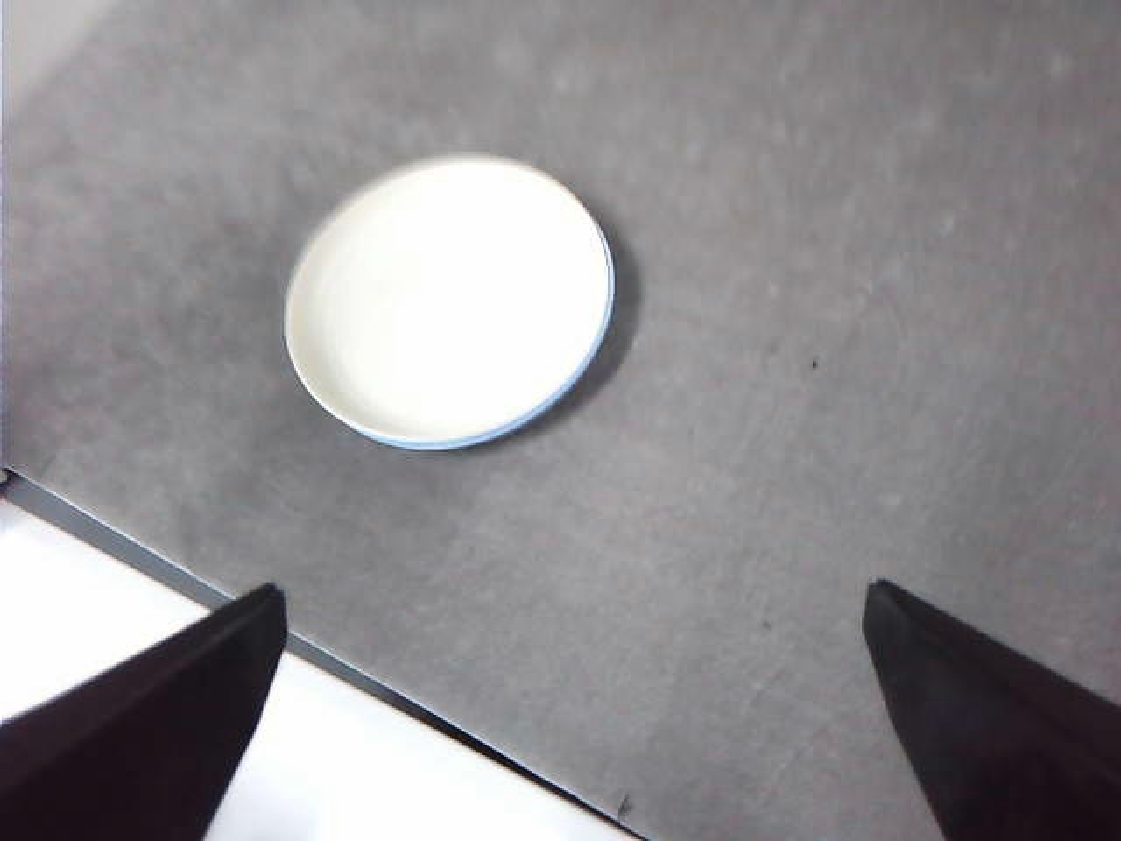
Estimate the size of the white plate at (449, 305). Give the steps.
True size ≈ 20.1 cm
Edges: (336, 416), (564, 188)
Apparent size = √((564 − 336)² + (416 − 188)²) = 322 px
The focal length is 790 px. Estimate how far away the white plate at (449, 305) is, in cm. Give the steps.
Depth = focal length × true size ÷ apparent size = 790 × 20.1 ÷ 322 = 49.3 cm
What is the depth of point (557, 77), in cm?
59.6
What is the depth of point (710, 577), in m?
0.40
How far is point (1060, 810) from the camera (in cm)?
8.0
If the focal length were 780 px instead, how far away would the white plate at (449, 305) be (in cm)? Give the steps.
Depth = focal length × true size ÷ apparent size = 780 × 20.1 ÷ 322 = 48.7 cm
